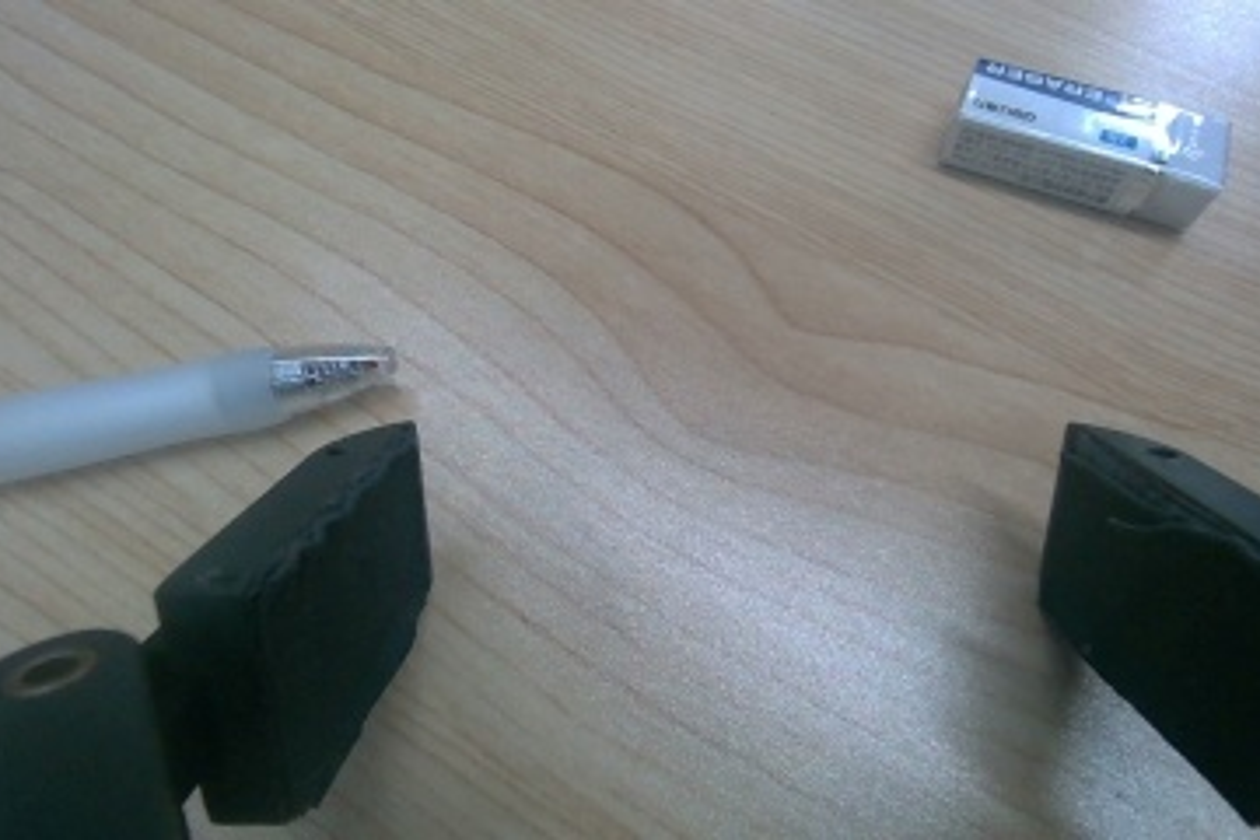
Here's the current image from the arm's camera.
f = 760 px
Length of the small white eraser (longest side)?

4.3 cm

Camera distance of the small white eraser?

12.4 cm

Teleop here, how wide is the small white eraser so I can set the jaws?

1.9 cm

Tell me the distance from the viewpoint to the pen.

10.2 cm

